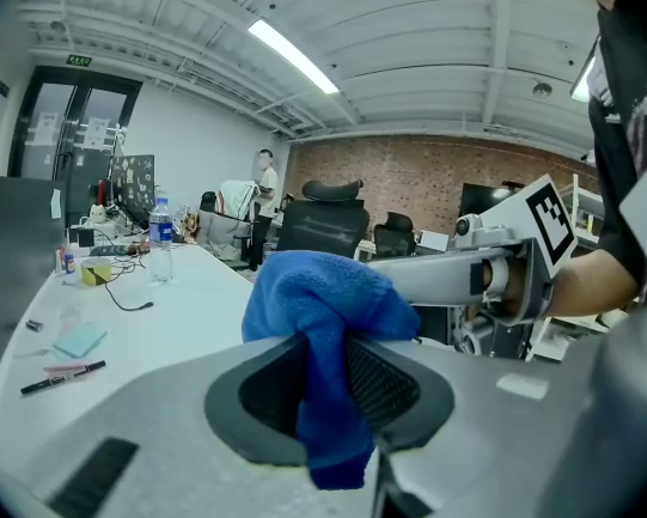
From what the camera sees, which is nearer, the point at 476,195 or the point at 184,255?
the point at 184,255

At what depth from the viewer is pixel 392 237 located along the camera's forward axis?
1777 millimetres

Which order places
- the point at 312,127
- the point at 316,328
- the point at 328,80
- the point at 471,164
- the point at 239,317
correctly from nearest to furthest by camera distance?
the point at 316,328, the point at 239,317, the point at 328,80, the point at 471,164, the point at 312,127

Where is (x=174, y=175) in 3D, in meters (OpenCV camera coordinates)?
(-2.410, -1.311, 2.219)

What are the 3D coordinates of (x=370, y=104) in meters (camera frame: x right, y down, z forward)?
(0.770, -2.474, 2.290)

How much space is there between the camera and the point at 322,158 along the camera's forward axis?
3319 mm

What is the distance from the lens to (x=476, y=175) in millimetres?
1917

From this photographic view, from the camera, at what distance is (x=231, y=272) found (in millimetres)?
607

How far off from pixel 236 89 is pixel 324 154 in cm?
202.1

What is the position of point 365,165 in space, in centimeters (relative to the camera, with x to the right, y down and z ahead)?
(73.0, -160.3, 284.3)

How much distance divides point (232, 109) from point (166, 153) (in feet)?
4.862

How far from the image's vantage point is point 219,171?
9.199ft

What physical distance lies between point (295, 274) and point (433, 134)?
10.824ft

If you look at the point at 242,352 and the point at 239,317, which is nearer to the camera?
the point at 242,352

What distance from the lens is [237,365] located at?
2.45 inches

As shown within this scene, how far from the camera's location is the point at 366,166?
283.8 centimetres

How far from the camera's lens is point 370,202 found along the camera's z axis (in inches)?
112.44

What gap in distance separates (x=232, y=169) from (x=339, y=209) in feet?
10.352

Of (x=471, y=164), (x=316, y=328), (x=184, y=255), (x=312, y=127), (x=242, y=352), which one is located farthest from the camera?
(x=312, y=127)

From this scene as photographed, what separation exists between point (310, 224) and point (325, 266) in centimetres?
83.2

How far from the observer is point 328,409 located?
0.094 metres

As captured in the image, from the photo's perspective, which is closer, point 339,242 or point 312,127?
point 339,242

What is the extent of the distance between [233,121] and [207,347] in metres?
3.902
